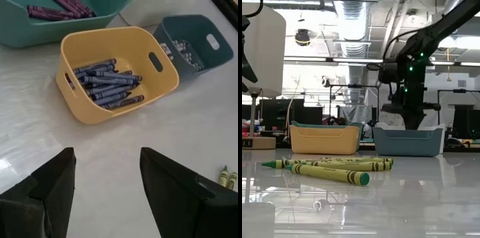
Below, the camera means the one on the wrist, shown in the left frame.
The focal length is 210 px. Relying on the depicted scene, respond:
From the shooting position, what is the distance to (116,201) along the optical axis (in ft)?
0.840

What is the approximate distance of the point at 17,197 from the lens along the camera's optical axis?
5.6 cm

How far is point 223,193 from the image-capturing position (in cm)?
6.7

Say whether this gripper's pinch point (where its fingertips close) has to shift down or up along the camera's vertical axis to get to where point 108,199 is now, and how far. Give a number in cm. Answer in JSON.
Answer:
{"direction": "down", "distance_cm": 7.5}

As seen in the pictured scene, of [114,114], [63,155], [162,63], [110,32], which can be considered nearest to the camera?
[63,155]

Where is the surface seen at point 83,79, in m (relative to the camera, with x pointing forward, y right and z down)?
(0.283, -0.049, -0.053)

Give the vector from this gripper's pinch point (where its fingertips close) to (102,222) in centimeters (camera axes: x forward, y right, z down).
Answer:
(12.7, -1.2, 9.5)

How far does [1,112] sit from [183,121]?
11.25 inches

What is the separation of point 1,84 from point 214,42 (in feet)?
1.318

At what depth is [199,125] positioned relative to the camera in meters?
0.397

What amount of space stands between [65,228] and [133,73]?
11.59 inches

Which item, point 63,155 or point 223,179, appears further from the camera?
point 223,179

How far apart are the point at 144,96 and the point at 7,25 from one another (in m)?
0.212

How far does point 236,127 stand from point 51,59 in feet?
1.233

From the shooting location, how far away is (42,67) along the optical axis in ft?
0.913

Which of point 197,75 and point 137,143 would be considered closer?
point 137,143

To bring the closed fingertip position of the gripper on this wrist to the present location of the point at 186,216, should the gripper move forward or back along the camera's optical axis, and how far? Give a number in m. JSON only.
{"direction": "back", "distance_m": 0.042}

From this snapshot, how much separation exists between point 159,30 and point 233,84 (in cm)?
26.3

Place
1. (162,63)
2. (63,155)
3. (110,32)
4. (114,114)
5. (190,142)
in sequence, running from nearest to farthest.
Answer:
(63,155)
(114,114)
(110,32)
(162,63)
(190,142)

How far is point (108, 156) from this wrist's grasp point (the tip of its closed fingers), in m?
0.169

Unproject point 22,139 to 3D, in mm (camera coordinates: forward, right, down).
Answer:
(225, -107, 23)

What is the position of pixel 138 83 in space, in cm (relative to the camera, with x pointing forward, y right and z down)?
(34.0, 2.9, -5.5)

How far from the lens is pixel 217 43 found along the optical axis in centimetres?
44.7

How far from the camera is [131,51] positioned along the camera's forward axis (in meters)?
0.337

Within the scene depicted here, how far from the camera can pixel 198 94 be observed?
17.24 inches

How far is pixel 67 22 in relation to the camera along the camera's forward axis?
25.8 centimetres

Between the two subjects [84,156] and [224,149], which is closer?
[84,156]
